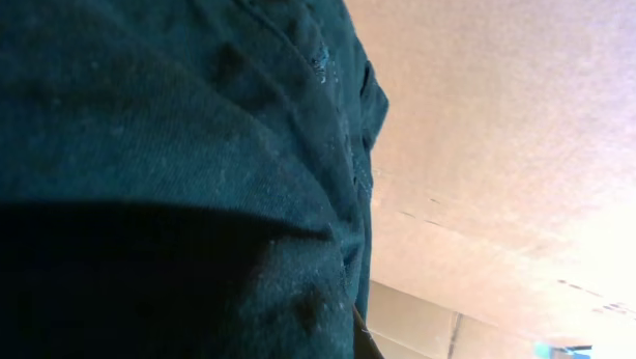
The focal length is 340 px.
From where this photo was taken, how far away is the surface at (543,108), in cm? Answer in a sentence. Along the camera's viewing axis, the surface at (543,108) is 37.8 cm out.
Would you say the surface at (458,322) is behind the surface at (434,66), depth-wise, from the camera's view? yes
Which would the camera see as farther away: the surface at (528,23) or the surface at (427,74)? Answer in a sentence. Given the surface at (528,23) and the surface at (427,74), the farther one from the lens is the surface at (427,74).
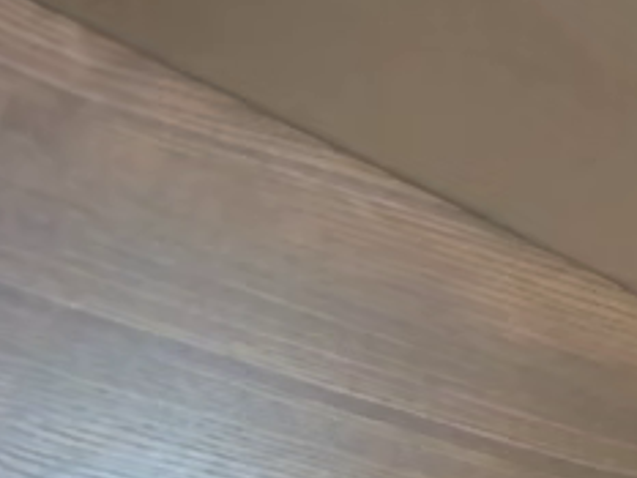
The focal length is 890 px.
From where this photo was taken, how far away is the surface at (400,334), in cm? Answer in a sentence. Along the camera's viewing axis, the surface at (400,334) is 58.9 cm out.
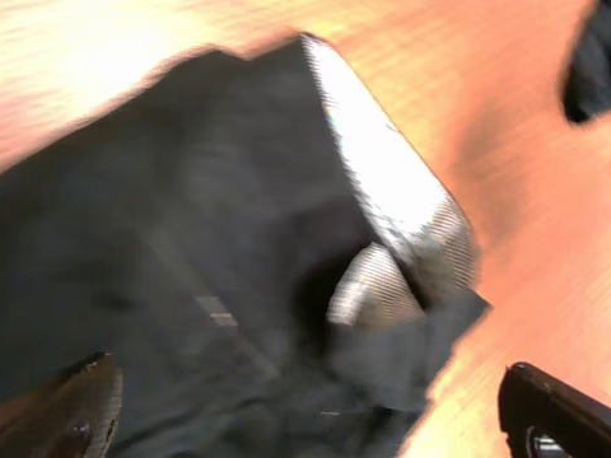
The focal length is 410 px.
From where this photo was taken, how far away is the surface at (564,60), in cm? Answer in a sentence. Along the camera's viewing axis, the surface at (564,60) is 35.4 cm out.
